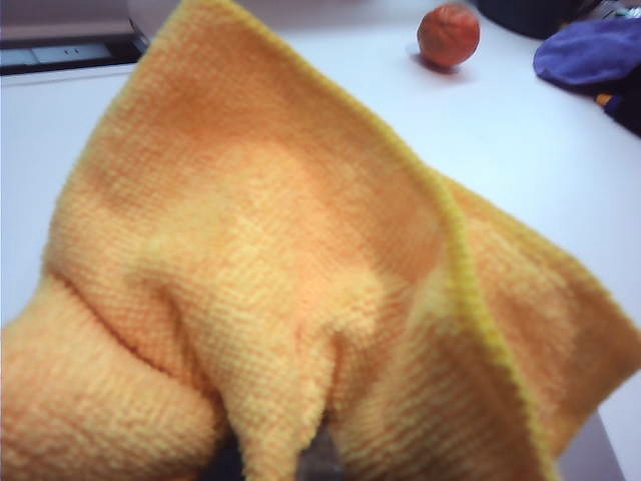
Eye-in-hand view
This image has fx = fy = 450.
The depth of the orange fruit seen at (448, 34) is 57.2 centimetres.
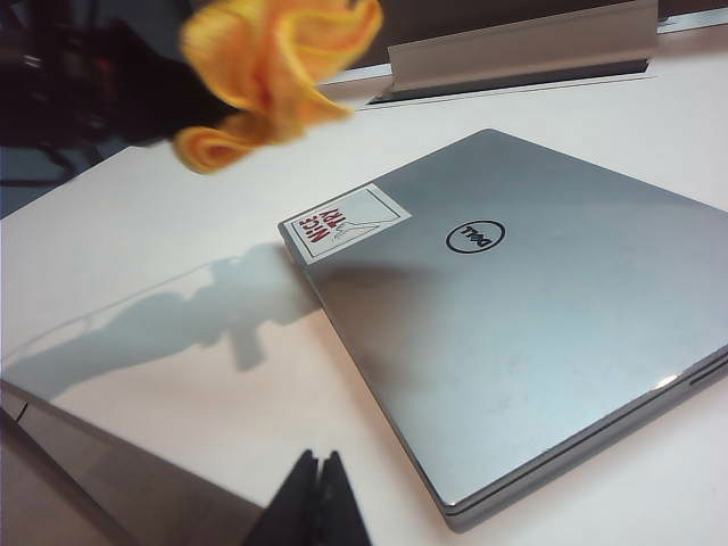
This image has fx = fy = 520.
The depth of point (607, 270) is 28.8 centimetres.
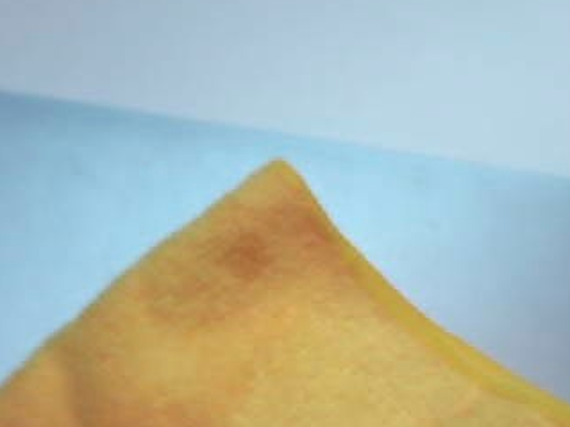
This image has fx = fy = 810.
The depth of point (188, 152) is 27.1 centimetres.
